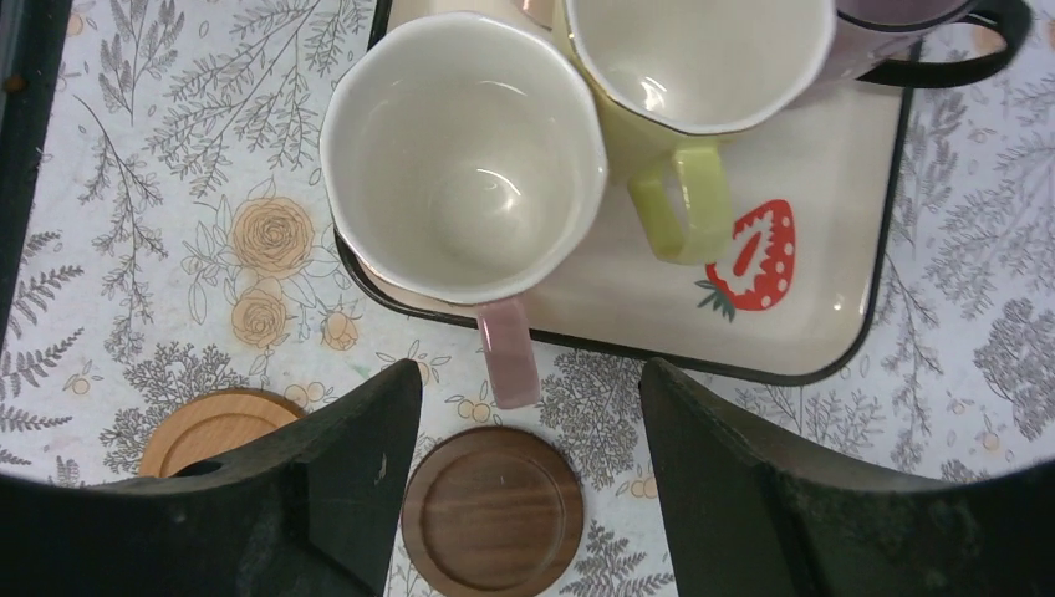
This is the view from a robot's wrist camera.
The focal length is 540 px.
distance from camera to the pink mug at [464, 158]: 0.194m
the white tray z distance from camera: 0.279m
